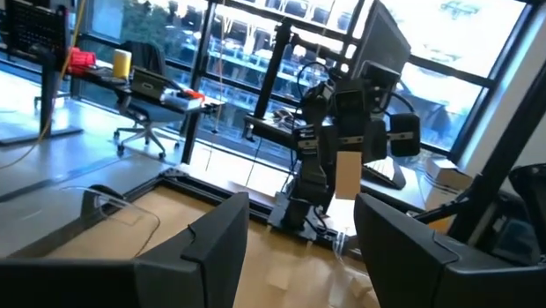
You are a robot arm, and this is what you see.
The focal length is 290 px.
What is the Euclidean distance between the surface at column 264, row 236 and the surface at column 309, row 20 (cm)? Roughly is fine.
Approximately 320 centimeters.

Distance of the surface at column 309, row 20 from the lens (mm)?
Close to 3326 millimeters.

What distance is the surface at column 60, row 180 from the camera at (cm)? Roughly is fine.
The camera is 225 centimeters from the surface at column 60, row 180.

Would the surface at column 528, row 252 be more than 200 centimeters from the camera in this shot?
Yes.

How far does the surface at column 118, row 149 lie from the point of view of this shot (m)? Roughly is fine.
The surface at column 118, row 149 sits about 3.08 meters away.

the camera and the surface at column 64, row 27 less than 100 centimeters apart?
No.

